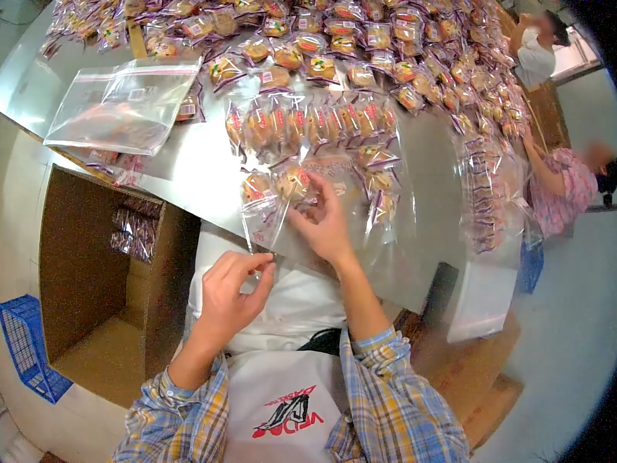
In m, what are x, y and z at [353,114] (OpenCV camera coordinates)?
(0.086, -0.210, 0.386)

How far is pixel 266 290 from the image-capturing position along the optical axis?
294 millimetres

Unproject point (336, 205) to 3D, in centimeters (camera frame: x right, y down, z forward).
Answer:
(4.3, -4.0, 36.0)

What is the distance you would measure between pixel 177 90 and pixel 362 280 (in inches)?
17.65

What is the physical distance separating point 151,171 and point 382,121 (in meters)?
0.447

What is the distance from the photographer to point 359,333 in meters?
0.366

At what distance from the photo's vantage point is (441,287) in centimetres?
53.5

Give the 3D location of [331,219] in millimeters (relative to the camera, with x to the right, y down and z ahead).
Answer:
(35, -17, 358)

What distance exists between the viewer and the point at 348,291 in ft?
1.190

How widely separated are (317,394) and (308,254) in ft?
0.787

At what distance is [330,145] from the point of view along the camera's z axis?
17.11 inches

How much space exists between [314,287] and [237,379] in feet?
0.748

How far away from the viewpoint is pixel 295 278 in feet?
1.557

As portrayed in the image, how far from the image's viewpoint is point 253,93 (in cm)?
40.5

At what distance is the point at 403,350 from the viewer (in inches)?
12.98

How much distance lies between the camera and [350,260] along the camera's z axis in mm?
356
